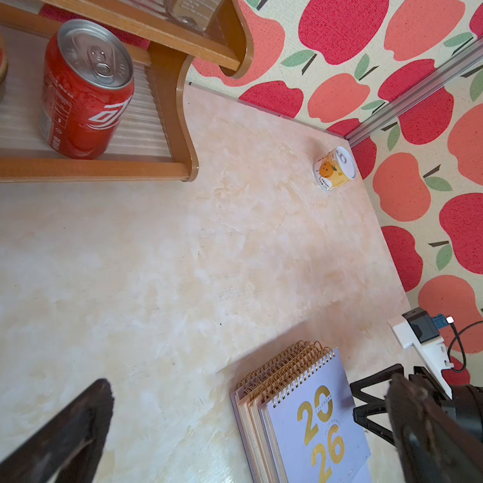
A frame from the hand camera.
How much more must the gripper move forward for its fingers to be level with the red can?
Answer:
174 mm.
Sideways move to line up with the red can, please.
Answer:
120 mm left.
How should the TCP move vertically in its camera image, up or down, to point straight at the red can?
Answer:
Up.
